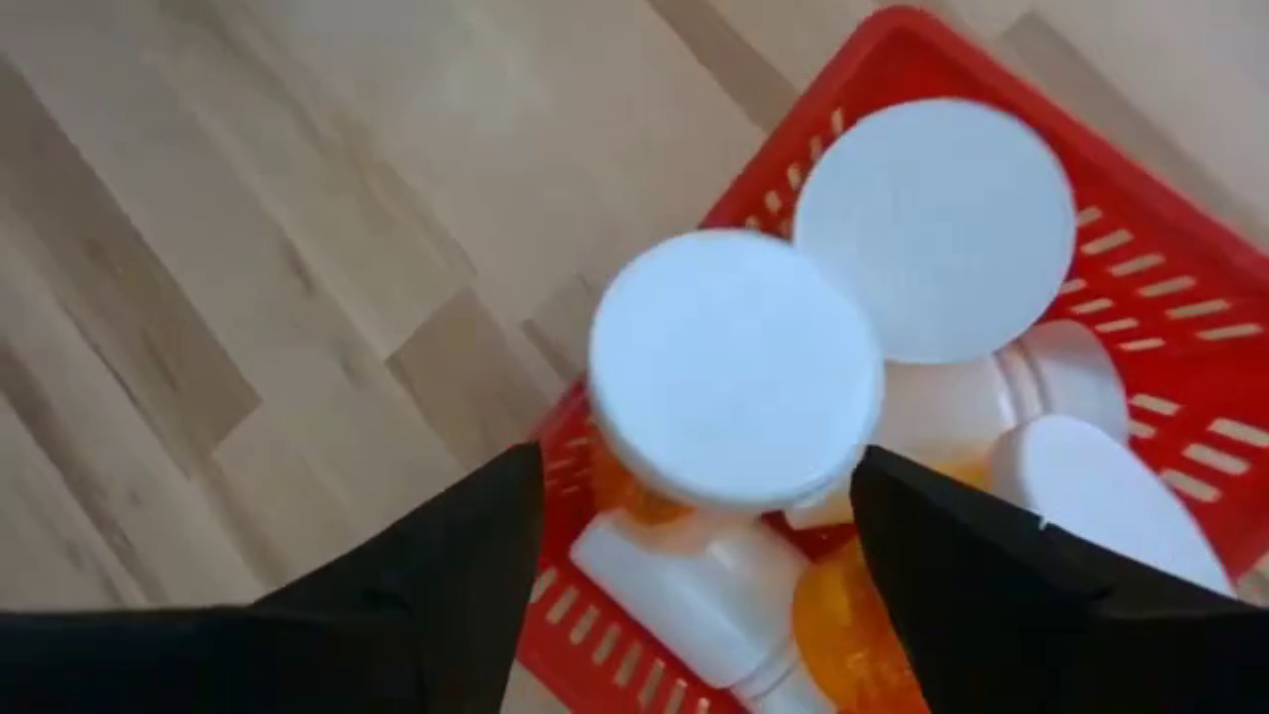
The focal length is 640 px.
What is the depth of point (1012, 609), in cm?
6.7
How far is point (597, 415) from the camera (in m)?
0.090
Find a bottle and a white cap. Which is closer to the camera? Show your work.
Bottle: pixel (706, 595), depth: about 14.3 cm
White cap: pixel (936, 205), depth: about 10.4 cm
Depths: 10.4 < 14.3
Closer: white cap
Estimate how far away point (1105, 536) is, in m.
0.102
